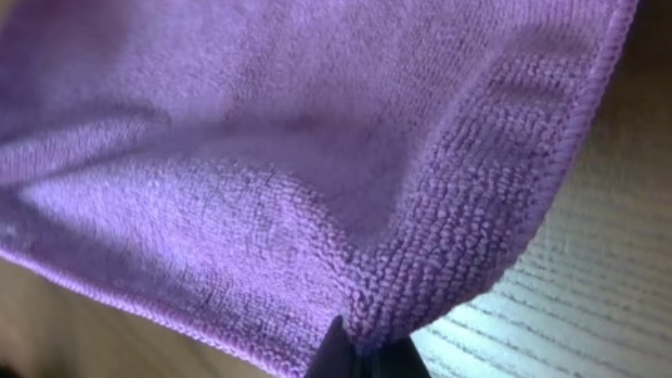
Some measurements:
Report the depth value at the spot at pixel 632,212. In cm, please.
14.4 centimetres.
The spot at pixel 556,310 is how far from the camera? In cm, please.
16.1 centimetres.
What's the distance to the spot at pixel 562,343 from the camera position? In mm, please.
161 millimetres.
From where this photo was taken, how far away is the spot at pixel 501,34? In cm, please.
15.0 centimetres.
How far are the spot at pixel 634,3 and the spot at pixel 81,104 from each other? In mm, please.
258 millimetres.
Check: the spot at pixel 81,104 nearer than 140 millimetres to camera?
No.
